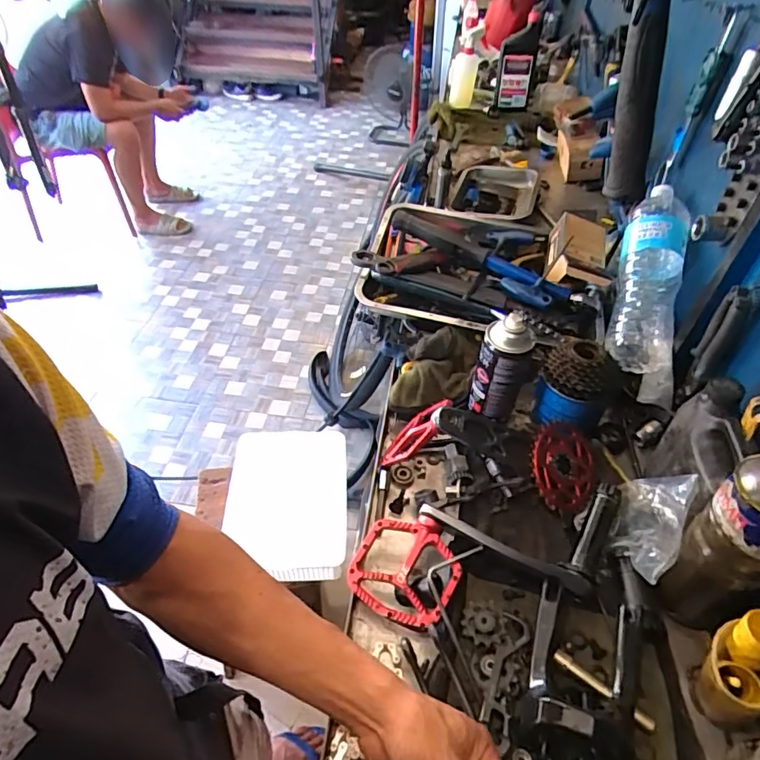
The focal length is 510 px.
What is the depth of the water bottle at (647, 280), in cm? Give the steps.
Opposite edges: (663, 184), (634, 373)
True span ≈ 28.9 cm
Span in the image = √((663 − 634)² + (373 − 184)²) = 191 px
Distance from the camera = focal length × true span ÷ span in the image = 510 × 28.9 ÷ 191 = 77.2 cm
